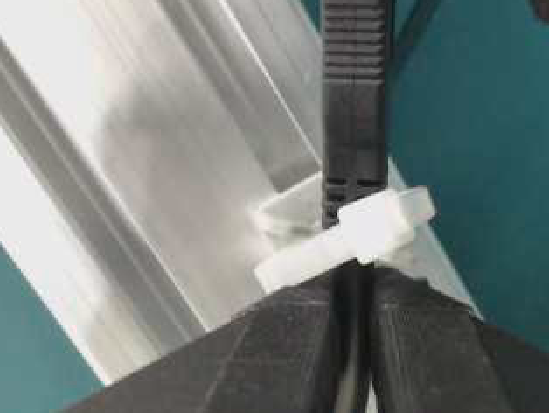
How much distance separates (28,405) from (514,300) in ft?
0.319

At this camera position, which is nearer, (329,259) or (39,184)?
(329,259)

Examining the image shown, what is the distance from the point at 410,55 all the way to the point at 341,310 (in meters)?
0.088

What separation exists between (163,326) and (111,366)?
11 millimetres

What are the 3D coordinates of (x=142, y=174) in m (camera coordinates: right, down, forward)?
(-0.021, -0.005, 0.186)

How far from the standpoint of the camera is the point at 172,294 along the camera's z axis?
0.190 metres

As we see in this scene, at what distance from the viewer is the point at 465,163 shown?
0.722ft

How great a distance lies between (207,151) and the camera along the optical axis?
7.33 inches

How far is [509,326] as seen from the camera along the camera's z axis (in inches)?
8.97

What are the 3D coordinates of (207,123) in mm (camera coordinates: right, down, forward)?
(-11, -13, 186)

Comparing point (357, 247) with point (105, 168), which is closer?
point (357, 247)

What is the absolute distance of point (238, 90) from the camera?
186 mm

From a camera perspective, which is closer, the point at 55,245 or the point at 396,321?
the point at 396,321

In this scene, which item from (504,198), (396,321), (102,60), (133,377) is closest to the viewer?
(133,377)

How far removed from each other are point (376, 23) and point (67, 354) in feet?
0.372

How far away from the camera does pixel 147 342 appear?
0.190m

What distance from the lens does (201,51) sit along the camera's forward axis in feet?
0.607

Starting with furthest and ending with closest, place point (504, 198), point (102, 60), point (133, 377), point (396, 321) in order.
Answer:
point (504, 198), point (102, 60), point (396, 321), point (133, 377)

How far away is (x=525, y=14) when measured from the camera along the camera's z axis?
8.49 inches

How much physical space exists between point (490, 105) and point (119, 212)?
0.251ft

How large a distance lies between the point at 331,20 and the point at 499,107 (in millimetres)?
98

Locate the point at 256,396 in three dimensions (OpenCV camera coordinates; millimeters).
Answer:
(-2, 17, 104)

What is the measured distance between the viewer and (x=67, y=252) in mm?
185
